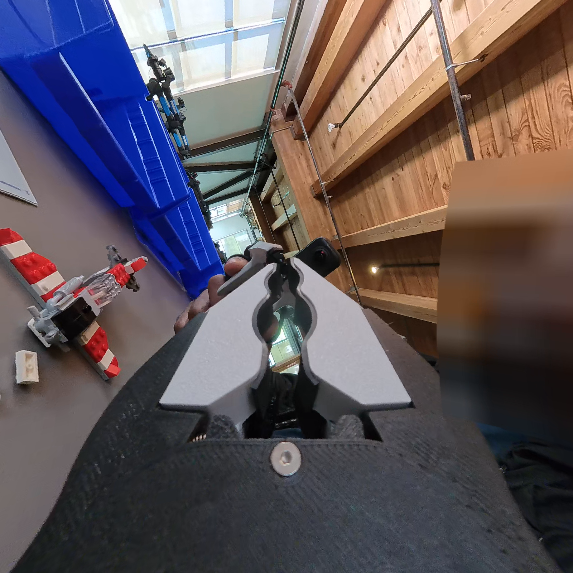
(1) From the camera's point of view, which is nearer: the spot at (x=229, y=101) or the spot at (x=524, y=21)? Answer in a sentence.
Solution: Of the spot at (x=229, y=101) and the spot at (x=524, y=21), the one in front from the camera's view is the spot at (x=524, y=21).
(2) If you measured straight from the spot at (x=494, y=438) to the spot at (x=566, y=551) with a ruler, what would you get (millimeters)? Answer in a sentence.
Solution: The segment joining the spot at (x=494, y=438) and the spot at (x=566, y=551) has a length of 86 millimetres.
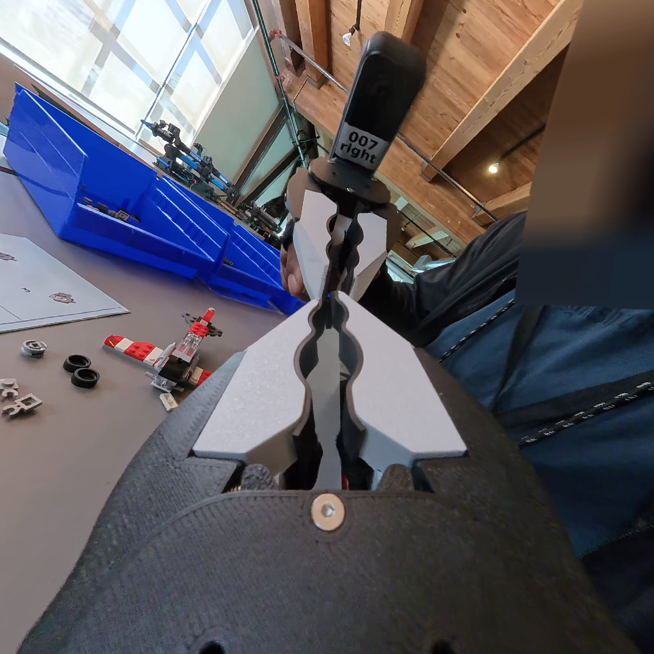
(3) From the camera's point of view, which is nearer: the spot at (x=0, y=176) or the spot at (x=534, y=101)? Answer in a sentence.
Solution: Of the spot at (x=0, y=176) and the spot at (x=534, y=101), the one in front from the camera's view is the spot at (x=0, y=176).
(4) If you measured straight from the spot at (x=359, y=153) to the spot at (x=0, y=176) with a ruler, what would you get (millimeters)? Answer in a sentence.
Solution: The segment joining the spot at (x=359, y=153) and the spot at (x=0, y=176) has a length of 477 millimetres.
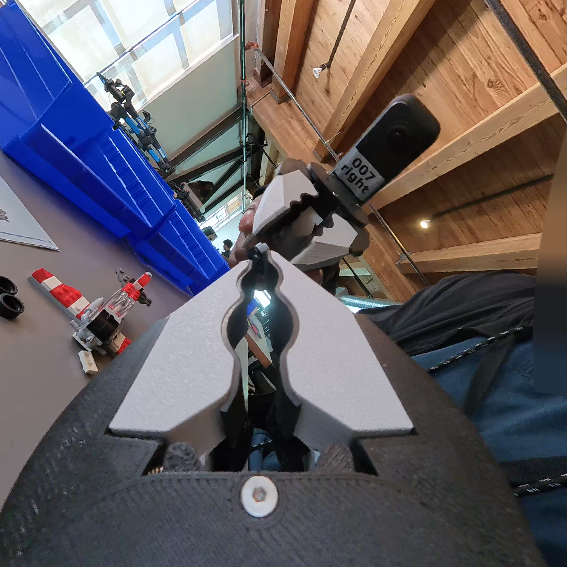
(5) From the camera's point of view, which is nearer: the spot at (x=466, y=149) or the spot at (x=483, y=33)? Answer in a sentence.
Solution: Of the spot at (x=466, y=149) and the spot at (x=483, y=33), the one in front from the camera's view is the spot at (x=483, y=33).
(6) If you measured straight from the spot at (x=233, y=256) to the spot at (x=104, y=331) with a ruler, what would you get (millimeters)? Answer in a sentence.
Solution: The segment joining the spot at (x=233, y=256) and the spot at (x=104, y=331) has a length of 141 millimetres.
